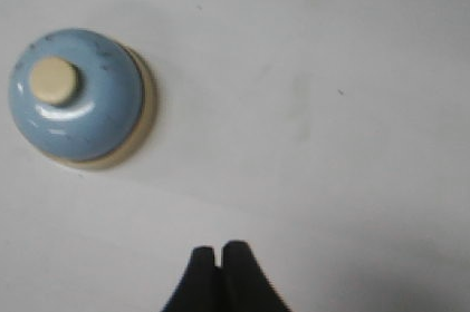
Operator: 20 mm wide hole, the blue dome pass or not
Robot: no
